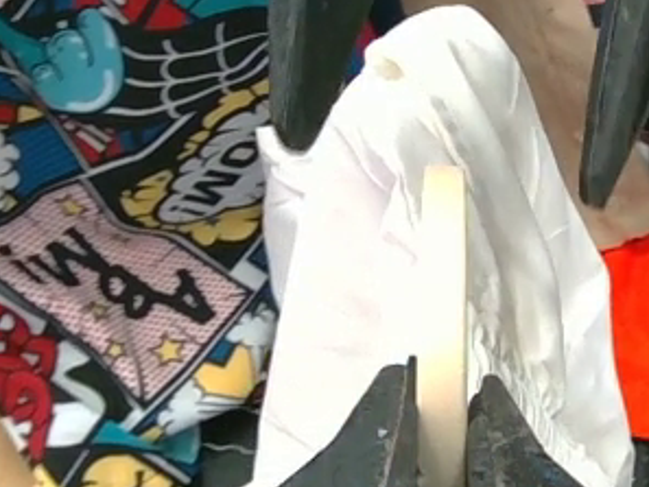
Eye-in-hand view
What's the camera depth reading for the spot at pixel 562,12? 533 millimeters
Please report the distance between the lens and the spot at pixel 189,188. 533 millimeters
Taking depth into account, what's the distance between the spot at pixel 53,97 and the spot at pixel 182,276? 146 millimeters
What's the range from the camera to the spot at pixel 53,97? 494 millimeters
